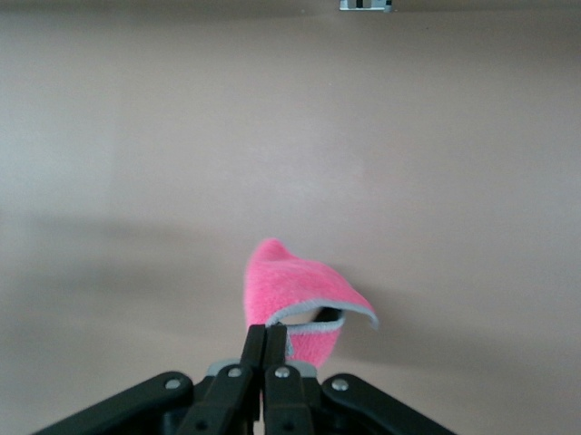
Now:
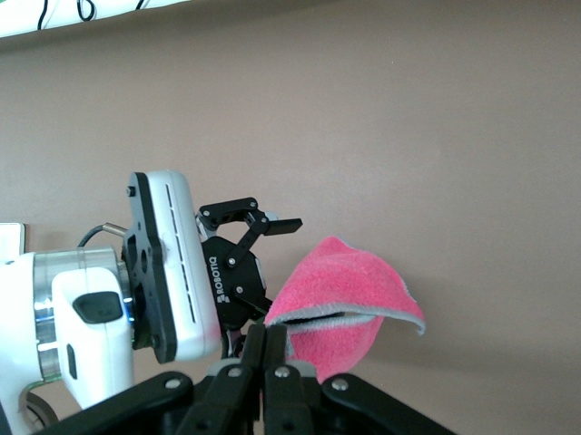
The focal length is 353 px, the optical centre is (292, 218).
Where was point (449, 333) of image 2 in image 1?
[353, 335]
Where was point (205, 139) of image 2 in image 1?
[149, 134]
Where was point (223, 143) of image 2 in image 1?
[166, 140]
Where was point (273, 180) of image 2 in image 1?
[210, 182]
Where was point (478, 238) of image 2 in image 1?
[386, 254]
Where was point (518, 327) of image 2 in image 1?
[410, 334]
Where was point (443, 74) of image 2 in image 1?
[372, 101]
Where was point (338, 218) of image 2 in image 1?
[266, 224]
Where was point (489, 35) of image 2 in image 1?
[415, 71]
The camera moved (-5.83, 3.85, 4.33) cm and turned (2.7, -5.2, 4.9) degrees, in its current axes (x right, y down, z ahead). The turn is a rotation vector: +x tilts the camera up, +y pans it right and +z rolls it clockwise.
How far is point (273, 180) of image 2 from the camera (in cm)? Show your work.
Match in image 1: (210, 182)
Lens distortion: small
With the camera's turn undone = (210, 182) rotated by (-2.7, 5.2, -4.9) degrees = (241, 205)
Parallax in x = 241 - 273 = -32 px
Pixels from centre = 241 - 292 = -51 px
Depth = (focal length * move right - pixels from centre * move ahead) / parallax = (353 * (-5.83) - (-51) * 4.33) / (-32) = (-2057.99 - (-220.83)) / (-32) = -1837.16 / (-32) = 57.4 cm
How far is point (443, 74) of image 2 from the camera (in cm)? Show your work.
Match in image 1: (372, 101)
Lens distortion: small
With the camera's turn undone = (372, 101) rotated by (-2.7, 5.2, -4.9) degrees = (395, 109)
Parallax in x = 395 - 443 = -48 px
Pixels from centre = 395 - 292 = 103 px
Depth = (focal length * move right - pixels from centre * move ahead) / parallax = (353 * (-5.83) - 103 * 4.33) / (-48) = (-2057.99 - 445.99) / (-48) = -2503.98 / (-48) = 52.2 cm
